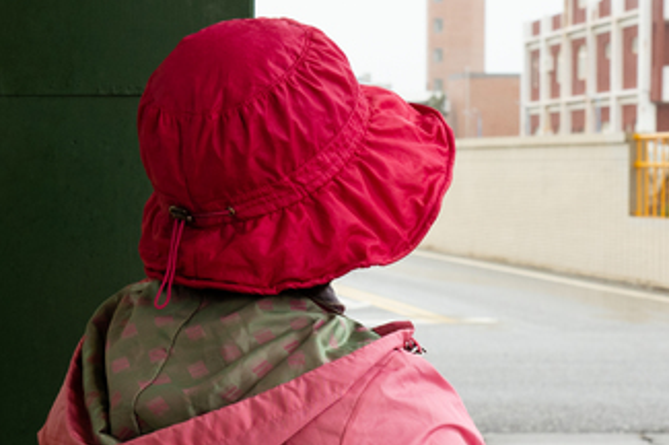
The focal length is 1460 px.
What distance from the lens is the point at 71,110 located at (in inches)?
116

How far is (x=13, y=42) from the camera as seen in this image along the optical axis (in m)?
2.95

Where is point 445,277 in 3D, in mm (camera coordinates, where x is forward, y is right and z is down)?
(21211, 1607, 794)

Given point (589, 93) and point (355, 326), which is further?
point (589, 93)

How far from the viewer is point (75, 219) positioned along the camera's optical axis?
2977 mm

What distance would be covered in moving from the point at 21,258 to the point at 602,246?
62.6ft

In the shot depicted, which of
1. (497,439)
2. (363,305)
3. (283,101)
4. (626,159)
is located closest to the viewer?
(283,101)

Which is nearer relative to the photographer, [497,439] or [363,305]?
[497,439]

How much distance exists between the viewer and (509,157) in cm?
2561

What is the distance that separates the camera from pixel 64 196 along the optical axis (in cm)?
297

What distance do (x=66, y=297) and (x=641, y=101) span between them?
2158 inches

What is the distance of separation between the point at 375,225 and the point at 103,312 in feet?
1.42

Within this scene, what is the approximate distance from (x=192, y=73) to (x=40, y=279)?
4.77ft

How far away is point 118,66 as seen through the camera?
297 cm

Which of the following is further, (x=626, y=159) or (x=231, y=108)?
(x=626, y=159)

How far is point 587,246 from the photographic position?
866 inches

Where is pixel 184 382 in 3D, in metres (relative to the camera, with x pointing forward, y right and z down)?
(1.61, -0.17, 0.18)

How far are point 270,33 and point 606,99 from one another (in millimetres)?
59684

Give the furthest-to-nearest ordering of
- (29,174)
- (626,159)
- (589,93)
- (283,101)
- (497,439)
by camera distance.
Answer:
(589,93) → (626,159) → (497,439) → (29,174) → (283,101)

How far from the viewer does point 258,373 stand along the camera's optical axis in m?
1.58

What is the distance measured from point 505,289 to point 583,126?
4581 centimetres

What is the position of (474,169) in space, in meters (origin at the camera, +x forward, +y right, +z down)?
(27.25, 2.59, -0.97)

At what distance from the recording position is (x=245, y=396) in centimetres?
157
